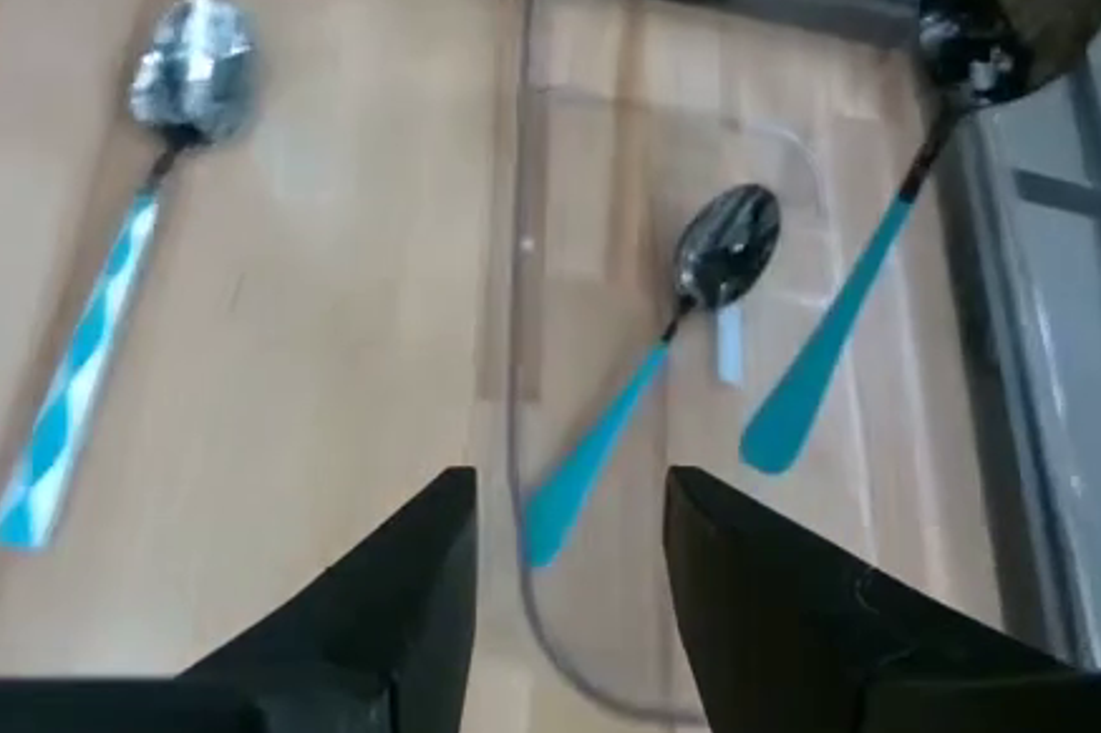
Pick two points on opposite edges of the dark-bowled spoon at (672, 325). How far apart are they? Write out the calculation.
Real size ≈ 16.5 cm
Edge pixels: (525, 548), (765, 187)
Size in the image = √((765 - 525)² + (548 - 187)²) = 433 px
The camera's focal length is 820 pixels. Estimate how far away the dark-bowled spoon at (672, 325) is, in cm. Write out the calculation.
Distance = focal length · real size / size in the image = 820 · 16.5 / 433 = 31.2 cm
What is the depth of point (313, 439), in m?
0.276
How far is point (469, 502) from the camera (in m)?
0.092
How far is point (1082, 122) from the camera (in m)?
1.664
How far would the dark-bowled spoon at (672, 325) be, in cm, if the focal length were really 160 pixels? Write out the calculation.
Distance = focal length · real size / size in the image = 160 · 16.5 / 433 = 6.1 cm
